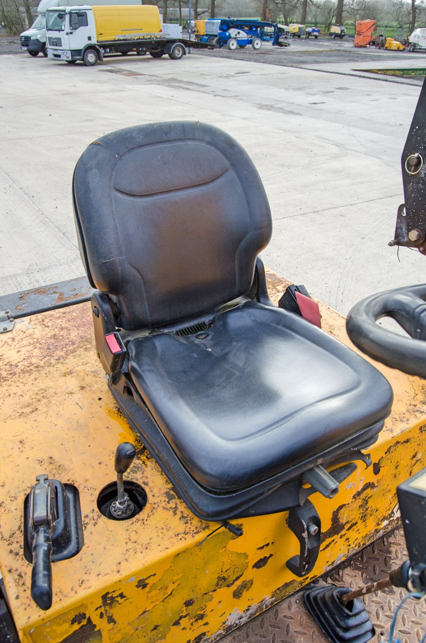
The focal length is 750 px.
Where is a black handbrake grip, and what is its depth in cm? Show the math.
Pixel: (42, 568)
Edge pixels: (42, 524), (42, 609)
Size in pixels = 609 - 524 = 85 px
Real size ≈ 13.4 cm
Depth = focal length × real size / size in pixels = 750 × 13.4 / 85 = 118.2 cm
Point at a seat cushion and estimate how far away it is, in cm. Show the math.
Pixel: (254, 394)
Edge pixels: (138, 390), (391, 396)
Size in pixels = √((391 - 138)² + (396 - 390)²) = 253 px
Real size ≈ 47.5 cm
Depth = focal length × real size / size in pixels = 750 × 47.5 / 253 = 140.8 cm
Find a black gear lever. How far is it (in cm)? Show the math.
Pixel: (121, 469)
Edge pixels: (120, 519), (125, 442)
Size in pixels = √((125 - 120)² + (519 - 442)²) = 77 px
Real size ≈ 14.0 cm
Depth = focal length × real size / size in pixels = 750 × 14.0 / 77 = 136.4 cm
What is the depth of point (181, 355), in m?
1.562
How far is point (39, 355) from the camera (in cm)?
184.0
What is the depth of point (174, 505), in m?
1.415
